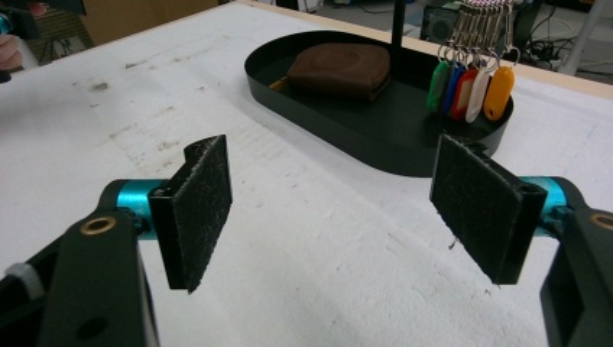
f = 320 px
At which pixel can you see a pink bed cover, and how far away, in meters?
not visible
